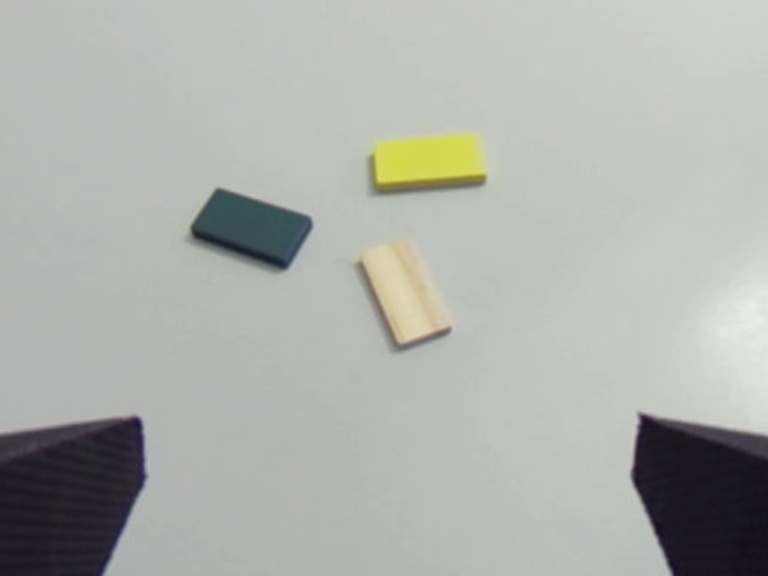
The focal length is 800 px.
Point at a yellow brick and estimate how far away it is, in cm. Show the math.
Location: (428, 162)
Edge pixels: (370, 166), (483, 159)
Apparent size = sqrt((483 - 370)^2 + (166 - 159)^2) = 113 px
Actual size: about 4.3 cm
Distance = focal length * actual size / apparent size = 800 * 4.3 / 113 = 30.4 cm
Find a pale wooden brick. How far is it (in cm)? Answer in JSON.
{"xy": [406, 291], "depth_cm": 27.4}
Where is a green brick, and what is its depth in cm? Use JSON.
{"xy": [254, 229], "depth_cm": 29.3}
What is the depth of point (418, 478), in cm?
23.8
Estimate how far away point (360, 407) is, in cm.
25.3
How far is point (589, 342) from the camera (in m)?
0.26
